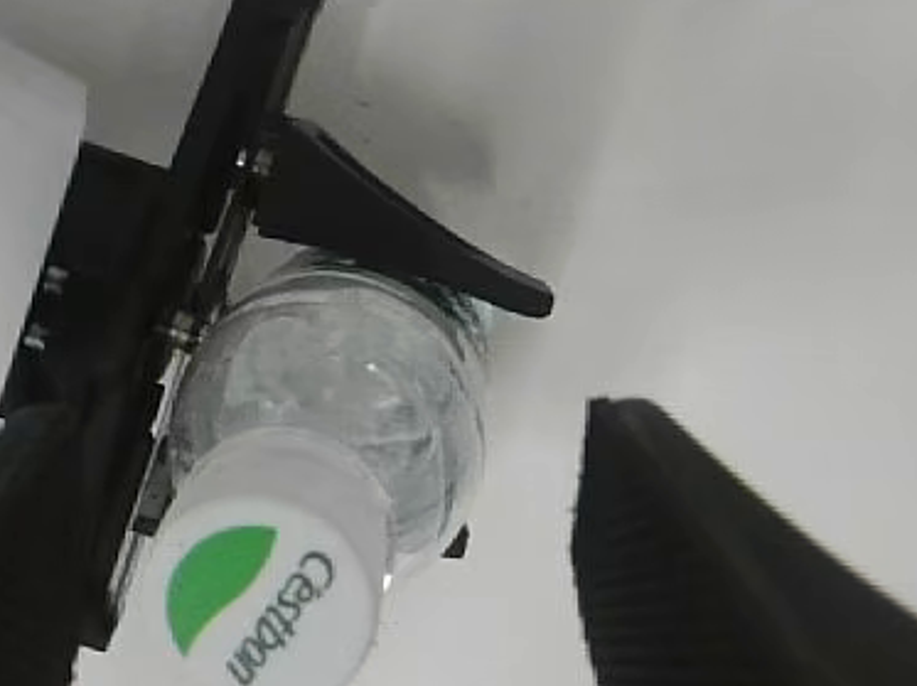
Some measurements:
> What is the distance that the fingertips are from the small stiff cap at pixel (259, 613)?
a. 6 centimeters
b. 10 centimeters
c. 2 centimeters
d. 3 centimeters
d. 3 centimeters
